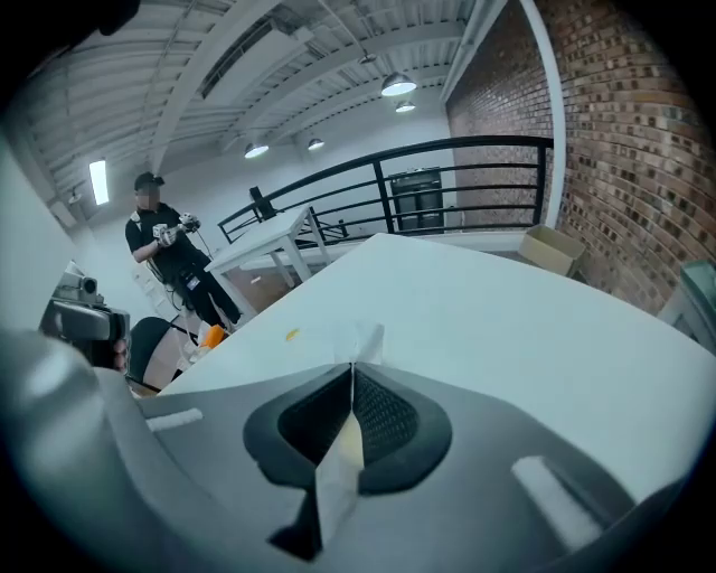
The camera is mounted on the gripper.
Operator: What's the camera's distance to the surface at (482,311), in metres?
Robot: 0.154 metres
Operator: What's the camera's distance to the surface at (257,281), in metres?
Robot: 2.476 metres
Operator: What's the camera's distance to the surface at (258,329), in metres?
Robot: 0.243 metres
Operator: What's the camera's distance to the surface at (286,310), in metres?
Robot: 0.260 metres
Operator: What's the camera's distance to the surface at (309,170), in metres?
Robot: 5.589 metres
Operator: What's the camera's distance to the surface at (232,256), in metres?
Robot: 0.794 metres
